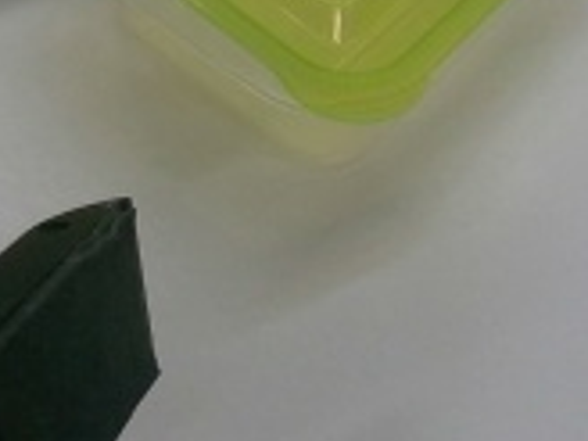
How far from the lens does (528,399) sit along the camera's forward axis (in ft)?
0.61

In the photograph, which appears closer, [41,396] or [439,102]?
[41,396]

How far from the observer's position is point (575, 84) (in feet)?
0.77

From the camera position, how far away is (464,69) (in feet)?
0.76

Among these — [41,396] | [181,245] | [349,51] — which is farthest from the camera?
[181,245]

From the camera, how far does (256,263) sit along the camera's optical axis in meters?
0.20

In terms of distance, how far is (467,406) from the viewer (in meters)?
0.18

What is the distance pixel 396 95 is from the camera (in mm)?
165

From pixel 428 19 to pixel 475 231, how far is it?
0.06 metres

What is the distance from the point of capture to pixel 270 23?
171 mm

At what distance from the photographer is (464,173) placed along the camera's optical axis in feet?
0.71

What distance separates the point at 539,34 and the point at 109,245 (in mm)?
188

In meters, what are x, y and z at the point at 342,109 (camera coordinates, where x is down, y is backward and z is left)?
(-0.023, -0.162, -0.010)

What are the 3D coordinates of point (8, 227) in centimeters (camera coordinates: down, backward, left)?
(0.2, -19.4, 6.7)

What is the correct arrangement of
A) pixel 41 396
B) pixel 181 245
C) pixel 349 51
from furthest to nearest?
pixel 181 245 > pixel 349 51 > pixel 41 396

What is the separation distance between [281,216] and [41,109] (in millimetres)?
68

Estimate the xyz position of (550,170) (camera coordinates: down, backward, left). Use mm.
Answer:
(-15, -219, -74)

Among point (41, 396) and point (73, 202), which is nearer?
point (41, 396)

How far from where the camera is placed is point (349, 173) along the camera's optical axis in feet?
0.69

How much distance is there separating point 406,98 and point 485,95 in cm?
7.2

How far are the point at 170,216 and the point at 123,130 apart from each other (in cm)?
2.8

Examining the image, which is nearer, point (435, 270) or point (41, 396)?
point (41, 396)
